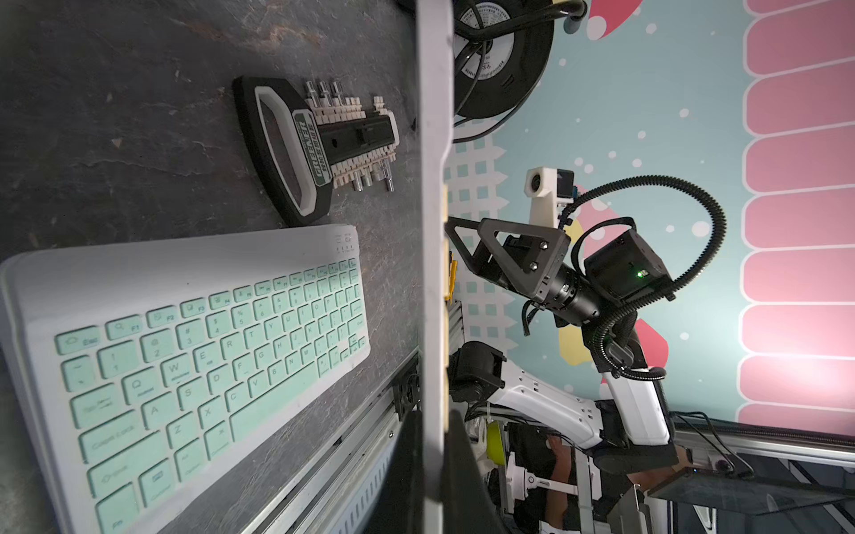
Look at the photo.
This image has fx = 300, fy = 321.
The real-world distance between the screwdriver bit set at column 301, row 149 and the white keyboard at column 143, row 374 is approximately 18.8 cm.
